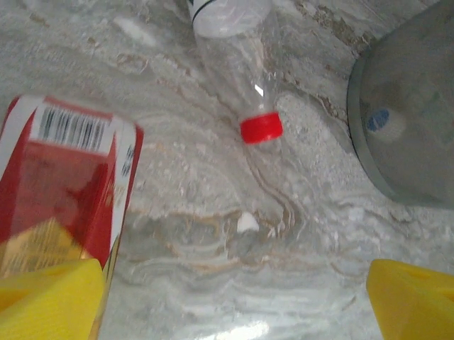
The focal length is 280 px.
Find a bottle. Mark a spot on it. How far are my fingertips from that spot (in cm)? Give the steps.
Where the fingertips would meet: pixel (234, 274), depth ≈ 9.3 cm
Bottle: pixel (237, 31), depth ≈ 19.4 cm
Ahead = object depth - fingertip depth = 19.4 - 9.3 = 10.1 cm
Right of the fingertips ≈ 0.3 cm
Down from the fingertips ≈ -13.3 cm
Straight-line distance = sqrt(ahead^2 + right^2 + down^2) = sqrt(10.1^2 + 0.3^2 + (-13.3)^2) = 16.7 cm
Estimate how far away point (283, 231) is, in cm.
25.8
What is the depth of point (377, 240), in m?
0.309
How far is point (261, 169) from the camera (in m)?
0.253
